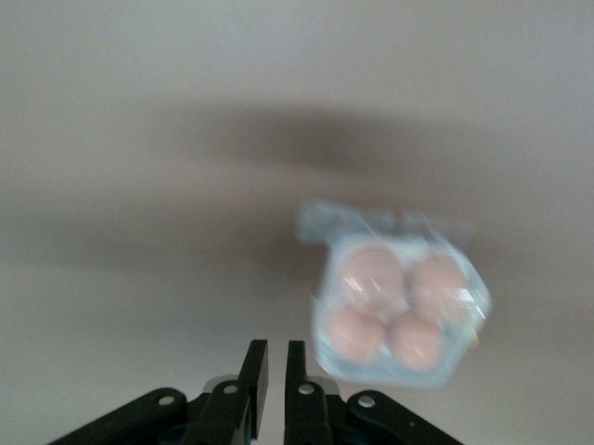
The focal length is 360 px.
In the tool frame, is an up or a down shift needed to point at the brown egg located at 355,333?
Down
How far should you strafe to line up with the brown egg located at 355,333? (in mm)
Right: 50 mm
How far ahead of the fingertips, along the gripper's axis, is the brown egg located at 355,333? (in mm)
About 90 mm
